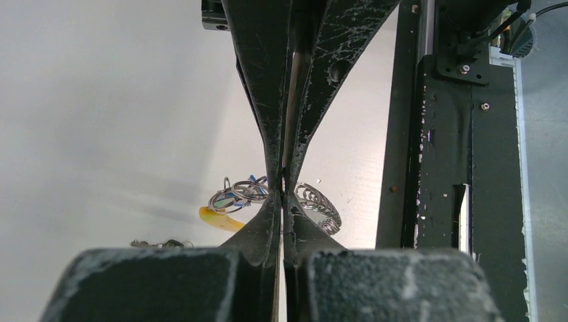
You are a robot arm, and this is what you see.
What's the z-distance of the point at <497, 122> from the camera? Roughly is fine. Reply in plain English.
Answer: In this image, the depth of the point at <497, 122> is roughly 35 cm.
does the point at <486, 35> sit further than 16 cm away from the lens
Answer: yes
depth of the point at <71, 208>
Roughly is fine. Reply in plain English.
Answer: Relative to the camera, the point at <71, 208> sits at a depth of 29 cm.
depth check: the point at <30, 300> beyond the point at <367, 49>?
Answer: no
